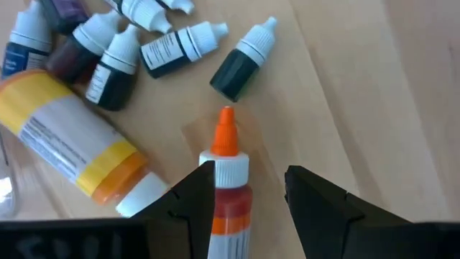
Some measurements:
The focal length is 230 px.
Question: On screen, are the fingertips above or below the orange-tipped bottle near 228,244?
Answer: Above

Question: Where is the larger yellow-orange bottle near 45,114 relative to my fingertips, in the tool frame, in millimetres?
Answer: Left: 102 mm / up: 25 mm / forward: 13 mm

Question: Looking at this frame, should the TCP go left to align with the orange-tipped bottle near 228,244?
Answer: Yep

